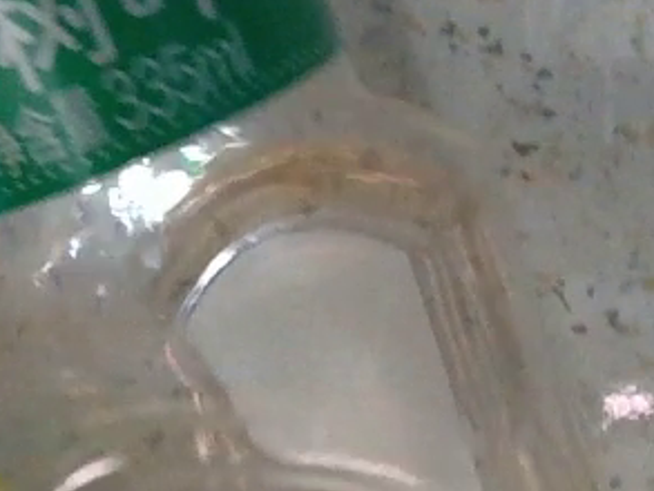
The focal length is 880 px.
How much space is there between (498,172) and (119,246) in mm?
48

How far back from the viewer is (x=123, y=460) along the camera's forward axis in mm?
87

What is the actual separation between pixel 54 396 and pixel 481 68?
6.1 cm

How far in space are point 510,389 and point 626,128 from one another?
0.039 metres

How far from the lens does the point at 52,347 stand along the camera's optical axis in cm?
9.0

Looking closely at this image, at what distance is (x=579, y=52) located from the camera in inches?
4.07

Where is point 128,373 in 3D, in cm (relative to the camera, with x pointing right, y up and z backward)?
(-2.0, -1.3, -8.9)

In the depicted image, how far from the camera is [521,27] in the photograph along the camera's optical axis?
0.337 feet

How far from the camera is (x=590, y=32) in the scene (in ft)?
0.335

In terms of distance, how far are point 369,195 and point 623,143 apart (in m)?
0.033

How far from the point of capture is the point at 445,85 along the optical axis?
10.7cm

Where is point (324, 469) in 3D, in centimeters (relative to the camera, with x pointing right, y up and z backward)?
(0.0, -2.2, -9.0)

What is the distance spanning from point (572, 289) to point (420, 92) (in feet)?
0.111

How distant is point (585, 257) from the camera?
114 mm

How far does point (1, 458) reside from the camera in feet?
0.291

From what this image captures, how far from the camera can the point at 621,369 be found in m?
0.120

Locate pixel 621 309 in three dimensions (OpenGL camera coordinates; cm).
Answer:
(4.0, -0.9, -11.7)
